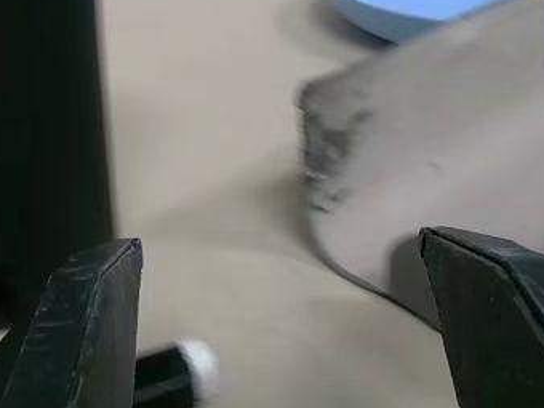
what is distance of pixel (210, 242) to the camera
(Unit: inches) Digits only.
7.5
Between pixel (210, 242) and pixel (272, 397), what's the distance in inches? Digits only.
2.3
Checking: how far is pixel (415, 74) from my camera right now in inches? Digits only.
7.9
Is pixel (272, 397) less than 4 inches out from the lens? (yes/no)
no
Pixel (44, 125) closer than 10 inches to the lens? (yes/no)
yes
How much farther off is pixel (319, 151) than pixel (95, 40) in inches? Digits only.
1.3
